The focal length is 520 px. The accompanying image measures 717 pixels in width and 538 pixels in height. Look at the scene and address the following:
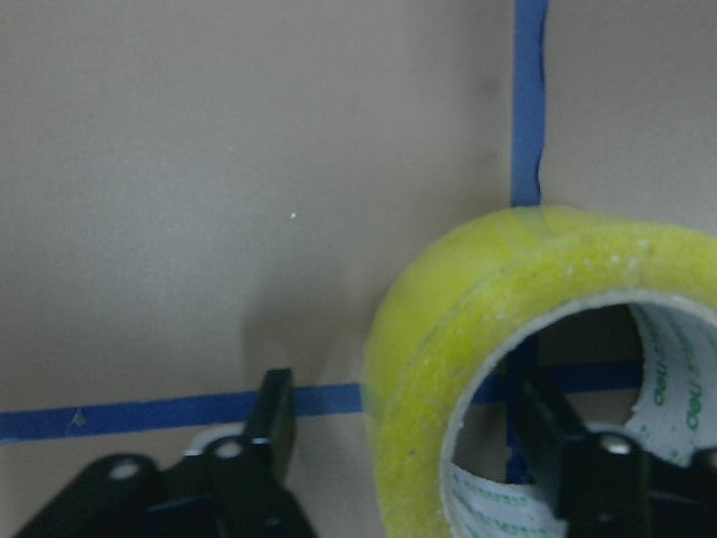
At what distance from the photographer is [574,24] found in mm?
155

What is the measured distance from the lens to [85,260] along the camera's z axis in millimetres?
151

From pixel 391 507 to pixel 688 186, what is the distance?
133 mm

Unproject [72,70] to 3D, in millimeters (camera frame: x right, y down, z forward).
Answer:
(-81, -55, 144)

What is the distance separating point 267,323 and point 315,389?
25 millimetres

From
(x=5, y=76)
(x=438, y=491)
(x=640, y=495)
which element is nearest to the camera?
(x=640, y=495)

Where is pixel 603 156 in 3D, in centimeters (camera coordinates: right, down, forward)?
(7.4, -3.5, 16.0)

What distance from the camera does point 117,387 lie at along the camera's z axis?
0.155 metres

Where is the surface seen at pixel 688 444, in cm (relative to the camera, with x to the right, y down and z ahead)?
(9.5, 5.2, 15.1)

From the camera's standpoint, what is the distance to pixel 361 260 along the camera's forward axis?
0.516 feet

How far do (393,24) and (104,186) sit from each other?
0.096 meters

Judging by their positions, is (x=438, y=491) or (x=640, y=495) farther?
(x=438, y=491)

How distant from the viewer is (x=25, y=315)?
151 millimetres

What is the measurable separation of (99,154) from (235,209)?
4.1 cm

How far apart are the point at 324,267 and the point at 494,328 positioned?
0.061 meters

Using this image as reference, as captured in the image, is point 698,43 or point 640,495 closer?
point 640,495

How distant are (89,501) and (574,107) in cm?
15.9

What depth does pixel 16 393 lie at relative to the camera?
0.153 meters

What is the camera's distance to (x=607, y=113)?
6.25 inches

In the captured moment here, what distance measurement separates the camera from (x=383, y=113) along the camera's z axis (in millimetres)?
153

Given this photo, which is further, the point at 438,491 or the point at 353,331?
the point at 353,331

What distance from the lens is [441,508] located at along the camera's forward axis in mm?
117

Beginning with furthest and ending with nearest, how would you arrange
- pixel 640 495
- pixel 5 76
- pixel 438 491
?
pixel 5 76 > pixel 438 491 > pixel 640 495
